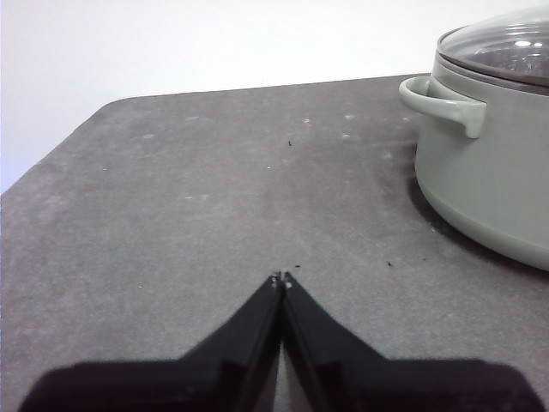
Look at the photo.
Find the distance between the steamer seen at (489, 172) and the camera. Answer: Approximately 26.5 cm.
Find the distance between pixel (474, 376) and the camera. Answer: Approximately 5.4 cm.
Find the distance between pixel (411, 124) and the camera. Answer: Approximately 53.1 cm.
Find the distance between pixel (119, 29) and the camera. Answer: Approximately 68.3 cm.
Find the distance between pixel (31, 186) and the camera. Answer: Approximately 46.6 cm.
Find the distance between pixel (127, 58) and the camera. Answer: Approximately 70.8 cm.
